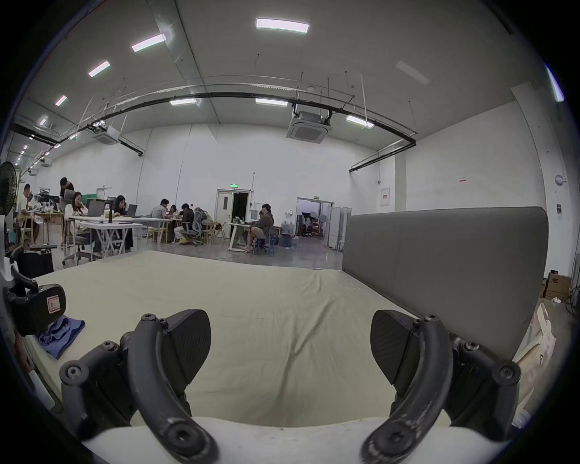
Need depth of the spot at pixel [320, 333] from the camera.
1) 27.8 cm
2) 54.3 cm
2

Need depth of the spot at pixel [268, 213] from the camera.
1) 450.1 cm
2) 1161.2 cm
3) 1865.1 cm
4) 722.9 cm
1

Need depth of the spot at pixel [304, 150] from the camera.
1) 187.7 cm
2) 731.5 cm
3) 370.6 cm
2

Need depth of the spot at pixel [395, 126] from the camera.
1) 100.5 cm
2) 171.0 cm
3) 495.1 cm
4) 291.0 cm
3

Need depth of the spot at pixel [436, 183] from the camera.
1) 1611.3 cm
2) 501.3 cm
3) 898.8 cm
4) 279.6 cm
2

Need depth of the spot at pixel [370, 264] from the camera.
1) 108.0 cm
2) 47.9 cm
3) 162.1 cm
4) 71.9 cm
1

